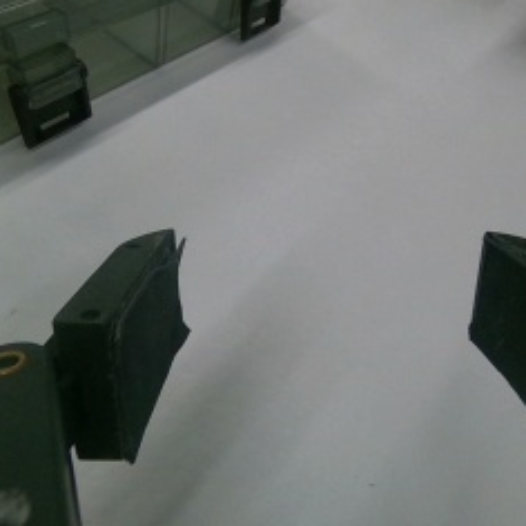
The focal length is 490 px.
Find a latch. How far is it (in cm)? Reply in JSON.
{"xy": [50, 101], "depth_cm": 16.2}
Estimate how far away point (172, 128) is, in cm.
19.8
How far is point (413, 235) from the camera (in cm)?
19.6
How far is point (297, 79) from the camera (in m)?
0.236
